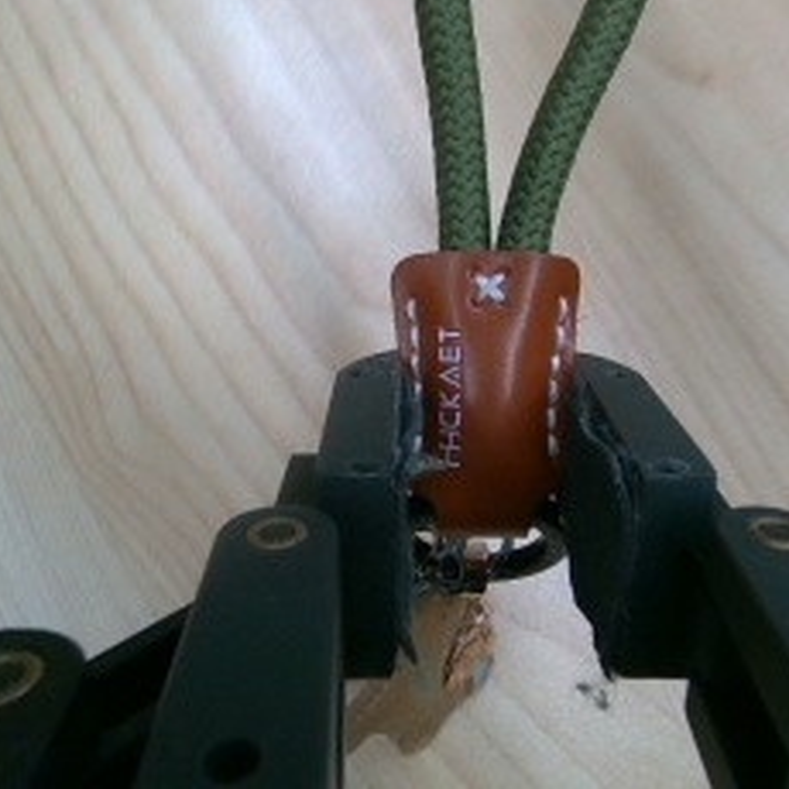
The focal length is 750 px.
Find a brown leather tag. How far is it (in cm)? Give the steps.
Location: (481, 300)
Opposite edges: (485, 252), (485, 533)
Span in pixels = 533 - 252 = 281 px
True span: about 3.4 cm
Depth = focal length * true span / span in pixels = 750 * 3.4 / 281 = 9.1 cm
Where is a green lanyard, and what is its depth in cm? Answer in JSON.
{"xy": [598, 42], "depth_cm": 8.8}
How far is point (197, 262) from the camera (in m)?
0.168
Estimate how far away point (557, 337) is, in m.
0.089
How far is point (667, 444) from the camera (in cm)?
8.0
